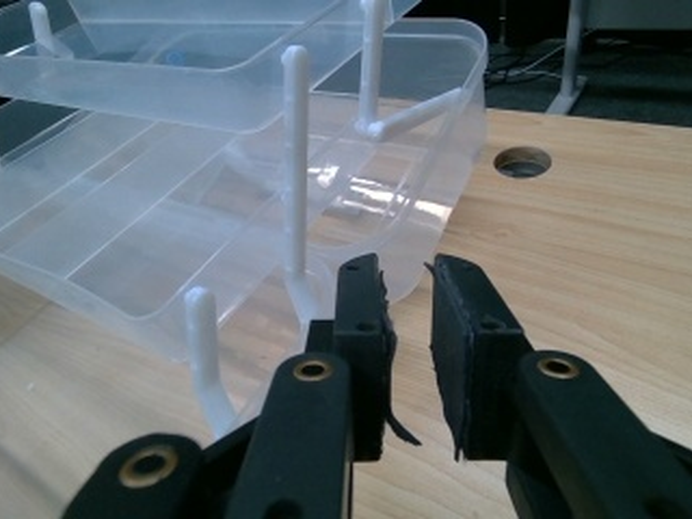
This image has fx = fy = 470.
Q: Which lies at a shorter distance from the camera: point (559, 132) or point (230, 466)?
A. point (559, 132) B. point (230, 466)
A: B
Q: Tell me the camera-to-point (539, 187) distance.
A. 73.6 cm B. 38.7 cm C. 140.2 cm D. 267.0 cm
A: B
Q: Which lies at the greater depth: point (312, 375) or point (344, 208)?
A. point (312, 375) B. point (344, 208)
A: B
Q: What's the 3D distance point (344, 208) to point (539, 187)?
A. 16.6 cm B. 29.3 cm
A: A
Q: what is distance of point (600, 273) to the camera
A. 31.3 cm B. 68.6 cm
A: A
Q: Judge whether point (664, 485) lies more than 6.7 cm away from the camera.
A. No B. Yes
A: A
